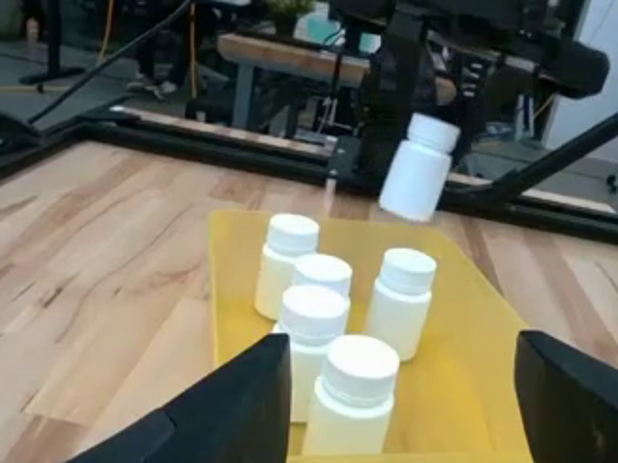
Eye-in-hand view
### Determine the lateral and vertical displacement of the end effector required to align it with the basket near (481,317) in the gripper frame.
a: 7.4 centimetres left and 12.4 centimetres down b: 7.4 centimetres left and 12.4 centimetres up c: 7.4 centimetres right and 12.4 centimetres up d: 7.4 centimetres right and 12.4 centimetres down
d: 7.4 centimetres right and 12.4 centimetres down

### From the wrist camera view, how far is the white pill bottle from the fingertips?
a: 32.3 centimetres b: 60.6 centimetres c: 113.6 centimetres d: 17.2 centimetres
a: 32.3 centimetres

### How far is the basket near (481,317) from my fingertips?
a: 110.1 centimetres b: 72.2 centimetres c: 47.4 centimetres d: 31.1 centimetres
d: 31.1 centimetres

